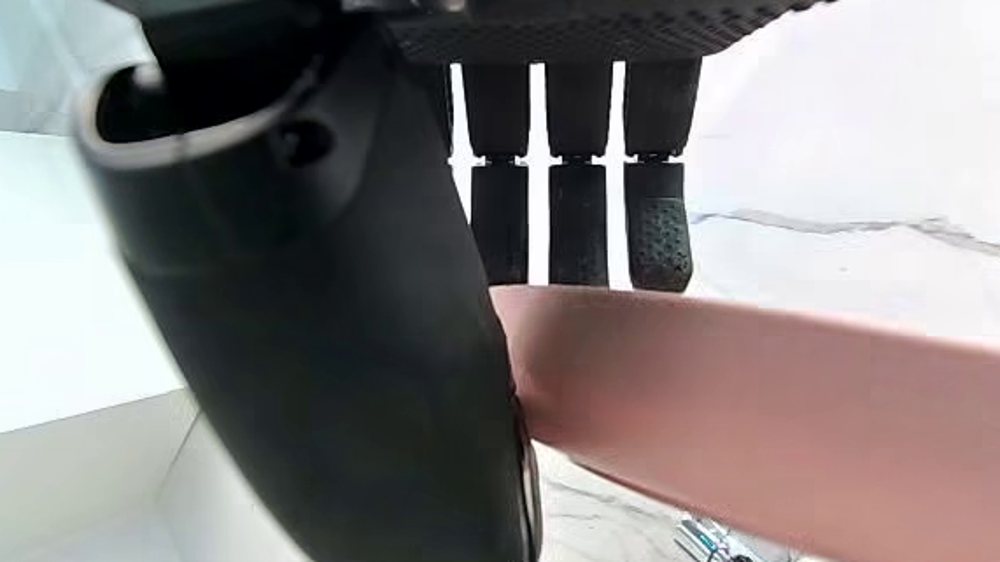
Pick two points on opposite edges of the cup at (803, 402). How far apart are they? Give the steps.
True size ~ 2.8 cm
Opposite edges: (777, 542), (819, 320)
Size in the image = sqrt((819 - 777)**2 + (542 - 320)**2) = 226 px
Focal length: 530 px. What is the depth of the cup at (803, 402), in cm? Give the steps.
Depth = focal length * true size / size in the image = 530 * 2.8 / 226 = 6.6 cm
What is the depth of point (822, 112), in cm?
48.7
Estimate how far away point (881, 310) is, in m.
0.459
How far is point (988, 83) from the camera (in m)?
0.426
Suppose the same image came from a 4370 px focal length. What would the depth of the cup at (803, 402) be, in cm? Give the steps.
Depth = focal length * true size / size in the image = 4370 * 2.8 / 226 = 54.1 cm
